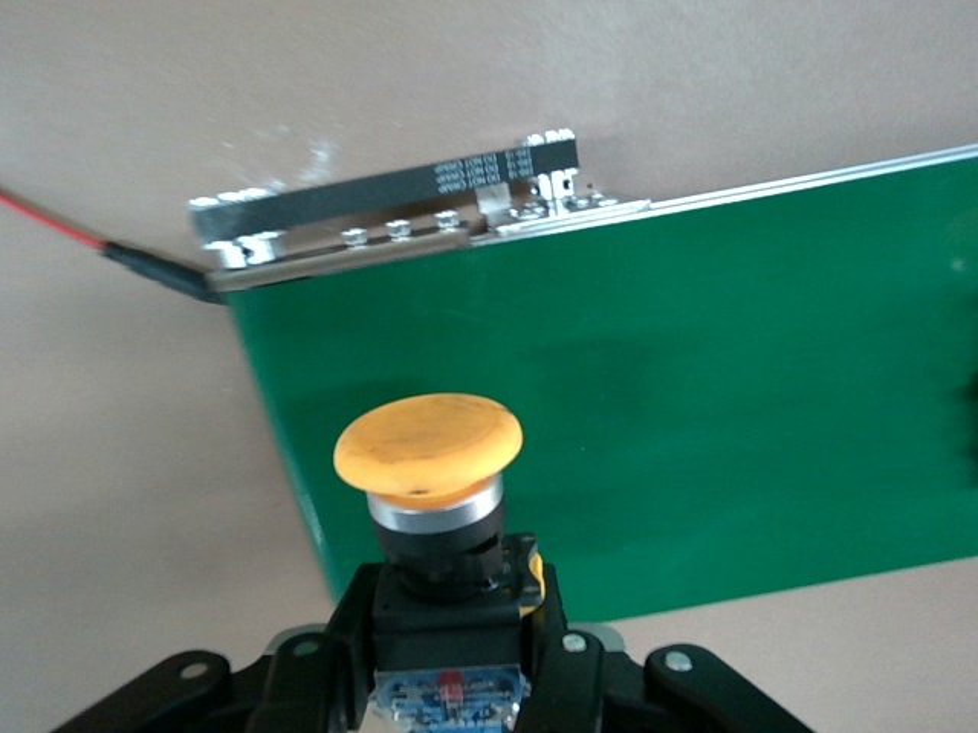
Before I pick it up, is the yellow button @ [422, 451] wider than 0.64 inches?
A) Yes
B) No

A)

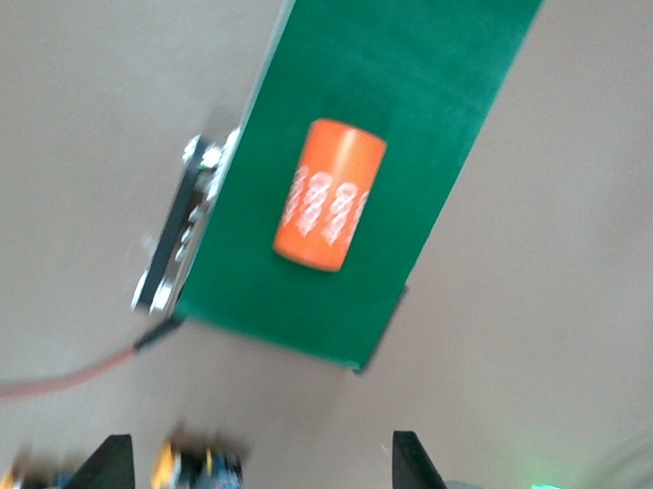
Before I pick it up, is the orange cylinder @ [341, 157] wider than 1 inch?
A) No
B) Yes

B)

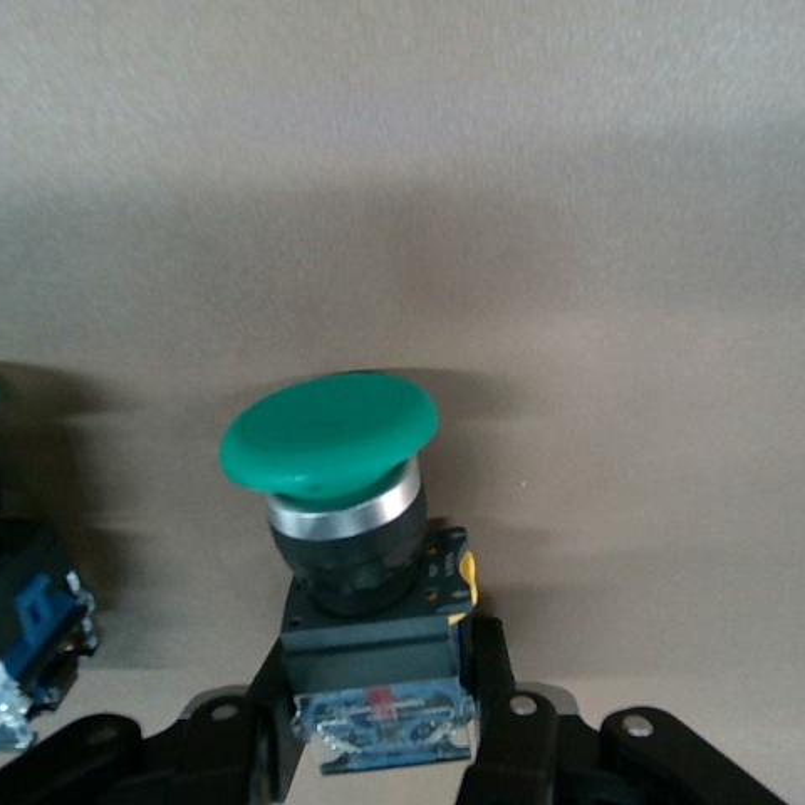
Before I pick it up, is the green-capped button @ [322, 440] wider than 0.6 inches?
A) Yes
B) No

A)

